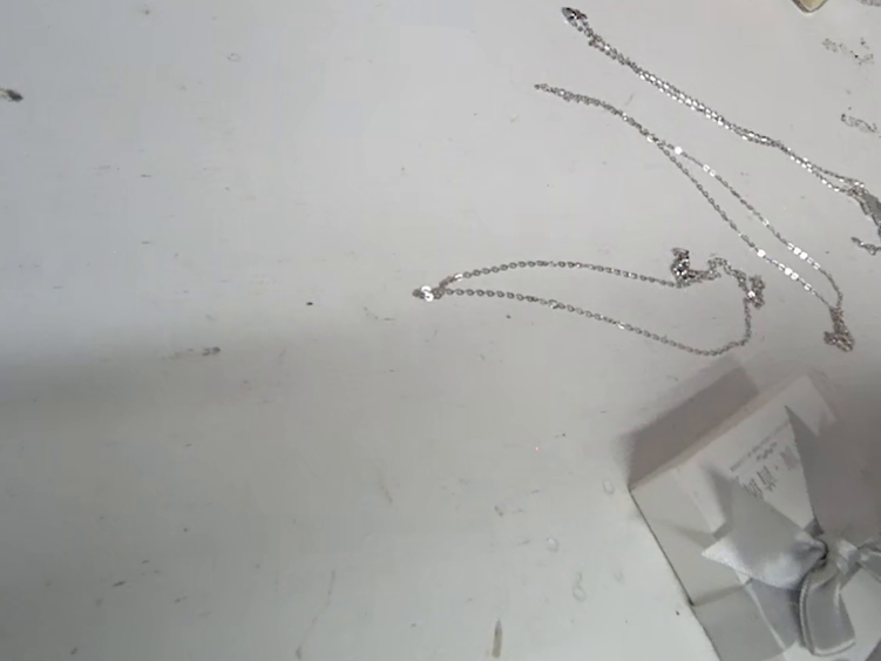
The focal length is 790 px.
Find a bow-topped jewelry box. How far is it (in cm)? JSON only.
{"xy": [797, 575], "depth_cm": 23.1}
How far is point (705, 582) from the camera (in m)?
0.24
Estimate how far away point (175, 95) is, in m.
0.24
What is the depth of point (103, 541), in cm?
18.1
